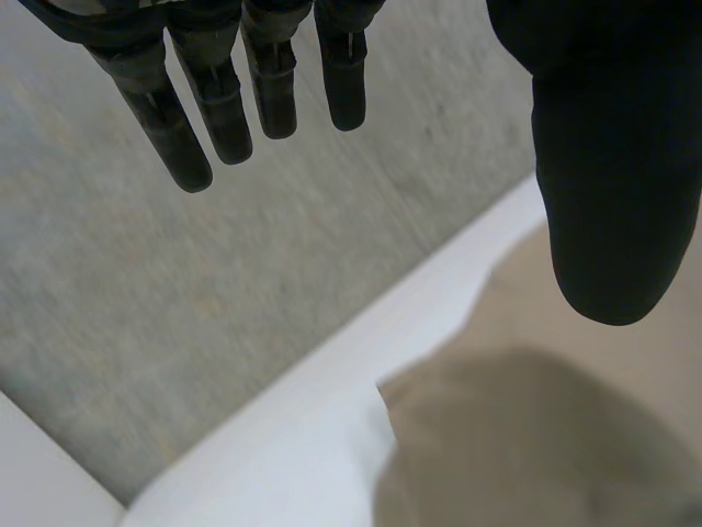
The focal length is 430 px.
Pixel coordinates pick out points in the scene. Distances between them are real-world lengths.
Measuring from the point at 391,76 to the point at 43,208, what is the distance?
0.49 m

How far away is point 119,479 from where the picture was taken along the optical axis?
594 mm

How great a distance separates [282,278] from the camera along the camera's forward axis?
613 millimetres

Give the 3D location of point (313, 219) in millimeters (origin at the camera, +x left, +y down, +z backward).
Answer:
(55, -68, -613)

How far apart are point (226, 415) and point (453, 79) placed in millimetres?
591

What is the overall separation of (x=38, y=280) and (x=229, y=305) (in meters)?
0.24

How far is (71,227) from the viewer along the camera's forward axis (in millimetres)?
550

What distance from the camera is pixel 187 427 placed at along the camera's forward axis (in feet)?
1.99

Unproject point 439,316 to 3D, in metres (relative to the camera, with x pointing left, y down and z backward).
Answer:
(-0.105, 0.060, -0.517)

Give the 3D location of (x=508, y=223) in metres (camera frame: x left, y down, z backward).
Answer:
(-0.219, -0.061, -0.602)

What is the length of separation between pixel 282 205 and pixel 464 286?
0.883 feet

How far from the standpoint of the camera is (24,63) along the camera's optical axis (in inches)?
20.52

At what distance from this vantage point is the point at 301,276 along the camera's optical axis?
0.62m

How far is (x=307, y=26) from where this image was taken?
0.58 meters

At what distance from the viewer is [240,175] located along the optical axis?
586 mm

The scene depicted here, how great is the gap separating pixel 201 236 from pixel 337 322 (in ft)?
0.74

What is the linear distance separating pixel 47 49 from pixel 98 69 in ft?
0.19

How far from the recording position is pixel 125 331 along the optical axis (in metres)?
0.58
